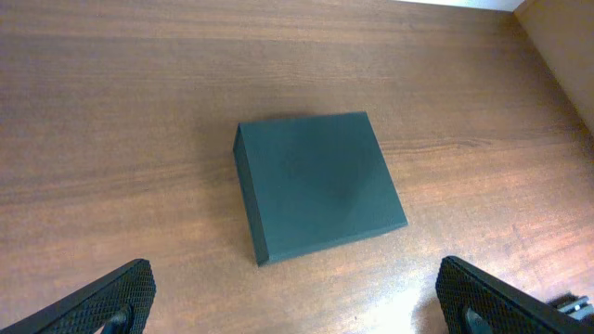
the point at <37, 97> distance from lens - 0.418 m
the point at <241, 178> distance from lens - 0.436 m
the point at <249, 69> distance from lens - 0.544 m
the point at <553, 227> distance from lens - 0.622 m
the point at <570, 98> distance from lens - 0.833 m
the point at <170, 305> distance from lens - 0.371 m
